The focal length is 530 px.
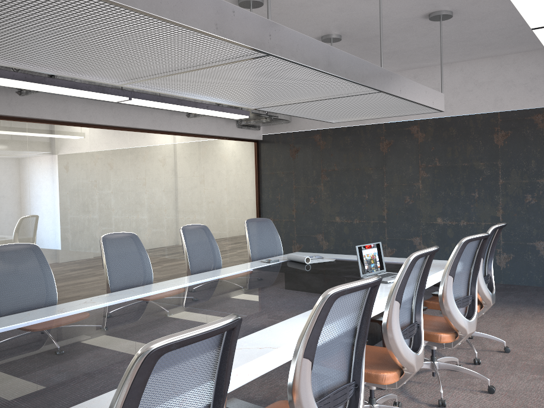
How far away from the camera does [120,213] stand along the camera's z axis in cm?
754

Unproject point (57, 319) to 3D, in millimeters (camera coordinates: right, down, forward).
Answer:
(-1325, 714, 3257)

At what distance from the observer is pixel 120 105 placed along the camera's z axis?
7396 mm

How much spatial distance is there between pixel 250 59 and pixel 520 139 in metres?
5.78

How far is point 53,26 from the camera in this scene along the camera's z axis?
2473mm

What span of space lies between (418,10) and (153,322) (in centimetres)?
430

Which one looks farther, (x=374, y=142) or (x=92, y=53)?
(x=374, y=142)

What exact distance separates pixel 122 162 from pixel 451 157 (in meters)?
4.96

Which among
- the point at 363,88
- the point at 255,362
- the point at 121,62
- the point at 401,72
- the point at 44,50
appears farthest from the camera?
the point at 401,72

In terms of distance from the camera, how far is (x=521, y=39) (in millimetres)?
6812

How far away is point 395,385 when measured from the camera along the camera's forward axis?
3.09m

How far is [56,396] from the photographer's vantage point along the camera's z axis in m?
2.04

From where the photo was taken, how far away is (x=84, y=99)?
691cm

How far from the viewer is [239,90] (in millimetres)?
4242

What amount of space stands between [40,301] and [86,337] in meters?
1.22

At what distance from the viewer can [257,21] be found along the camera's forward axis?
2.91 meters

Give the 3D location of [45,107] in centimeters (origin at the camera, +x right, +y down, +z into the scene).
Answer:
(-278, -118, 646)

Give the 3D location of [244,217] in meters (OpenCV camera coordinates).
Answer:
(-0.51, 0.25, 9.92)

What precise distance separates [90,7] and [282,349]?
178 centimetres

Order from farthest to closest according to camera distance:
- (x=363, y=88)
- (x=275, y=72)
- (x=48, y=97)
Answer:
(x=48, y=97) → (x=363, y=88) → (x=275, y=72)

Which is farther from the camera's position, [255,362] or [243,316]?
[243,316]

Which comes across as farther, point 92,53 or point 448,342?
point 448,342

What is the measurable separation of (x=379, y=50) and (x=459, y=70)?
165 cm
